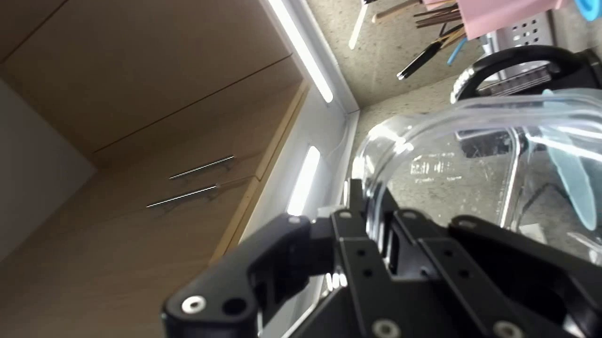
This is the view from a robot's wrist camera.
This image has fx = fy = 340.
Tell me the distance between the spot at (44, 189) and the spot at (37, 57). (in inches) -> 17.7 in
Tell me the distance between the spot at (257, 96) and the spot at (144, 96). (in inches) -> 15.2 in
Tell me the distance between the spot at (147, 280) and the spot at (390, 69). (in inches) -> 37.9 in
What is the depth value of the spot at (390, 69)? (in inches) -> 45.6 in
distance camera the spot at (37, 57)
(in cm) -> 109.8 cm
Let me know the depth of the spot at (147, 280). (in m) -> 0.551 m
